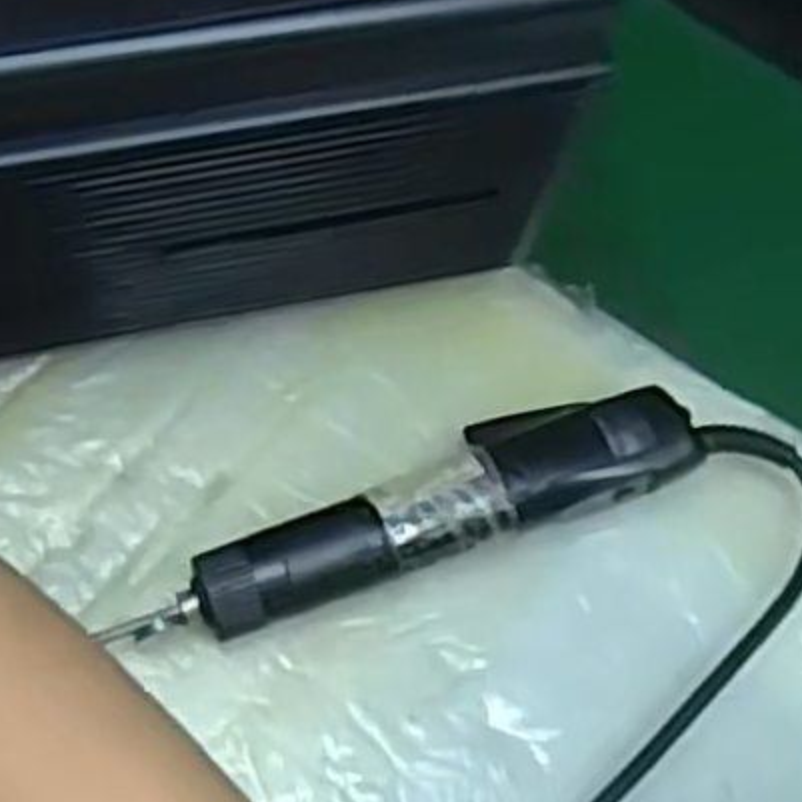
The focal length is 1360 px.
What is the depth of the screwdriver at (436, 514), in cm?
51.7
